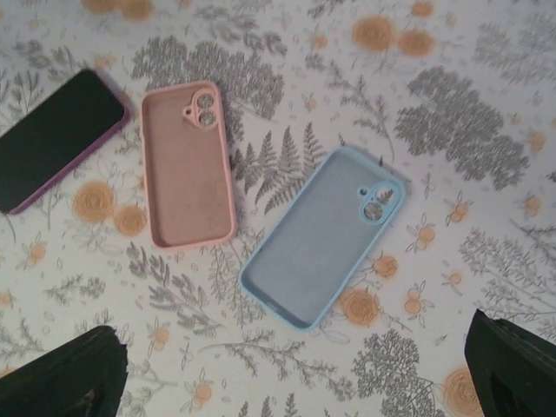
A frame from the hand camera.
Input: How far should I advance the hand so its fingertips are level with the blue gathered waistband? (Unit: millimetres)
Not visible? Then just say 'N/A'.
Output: N/A
